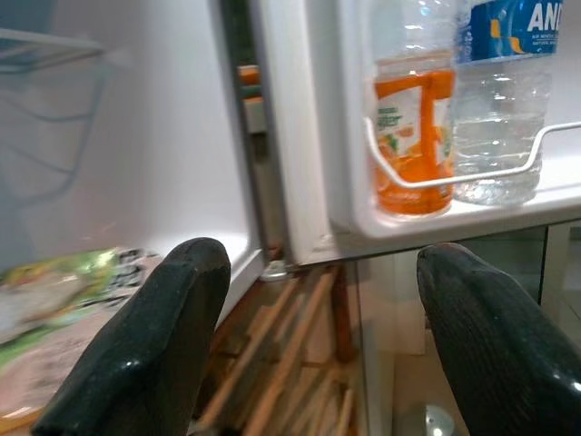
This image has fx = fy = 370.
Query: how far away is the surface at 373,203 from the surface at 300,143
(A) 70 mm
(B) 15 mm
(C) 33 mm
Result: (A) 70 mm
Query: Distance from camera: which is greater, the surface at 373,203 or the surface at 249,317?
(A) the surface at 373,203
(B) the surface at 249,317
Result: (B) the surface at 249,317
Query: Compare the surface at 235,82 with the surface at 106,314: which one is closer to the camera?
(A) the surface at 235,82
(B) the surface at 106,314
Result: (B) the surface at 106,314
Query: Let me know the depth of the surface at 484,139.
(A) 269 mm
(B) 181 mm
Result: (A) 269 mm
Query: i need the depth for the surface at 146,331
(A) 60 mm
(B) 20 mm
(C) 12 mm
(D) 35 mm
Result: (A) 60 mm
Query: Work out how far the surface at 300,143 is from the camera's viewpoint.
(A) 435 mm
(B) 682 mm
(C) 278 mm
(D) 1068 mm
Result: (C) 278 mm
Query: The surface at 235,82 and the surface at 106,314: distance?
(A) 133 mm
(B) 187 mm
Result: (B) 187 mm
Query: Taking depth into account, what's the distance between the surface at 484,139 and the surface at 249,317?
(A) 228 mm
(B) 972 mm
(C) 471 mm
Result: (A) 228 mm
